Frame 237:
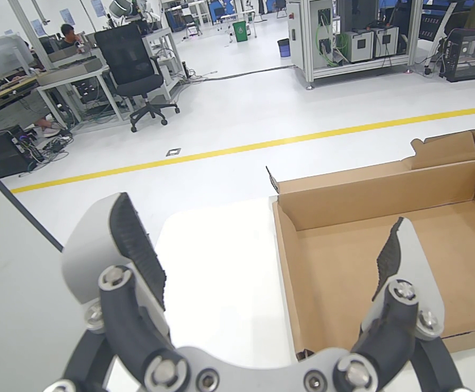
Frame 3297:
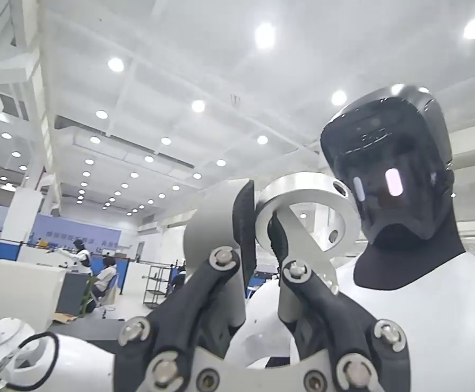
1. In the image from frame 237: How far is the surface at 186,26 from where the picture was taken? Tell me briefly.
6.11 m, roughly.
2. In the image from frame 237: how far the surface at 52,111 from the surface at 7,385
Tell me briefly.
Around 3.83 m, point to point.
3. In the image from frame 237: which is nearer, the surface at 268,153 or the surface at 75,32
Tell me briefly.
The surface at 268,153, I think.
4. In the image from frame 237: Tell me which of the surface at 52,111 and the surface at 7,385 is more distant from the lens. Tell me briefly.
The farther one is the surface at 52,111.
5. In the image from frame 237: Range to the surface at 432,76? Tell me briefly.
Roughly 2.48 m.
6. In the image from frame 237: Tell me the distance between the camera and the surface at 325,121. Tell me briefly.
Roughly 2.20 m from the viewpoint.
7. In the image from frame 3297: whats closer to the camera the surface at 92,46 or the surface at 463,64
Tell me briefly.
The surface at 463,64 is nearer the lens.
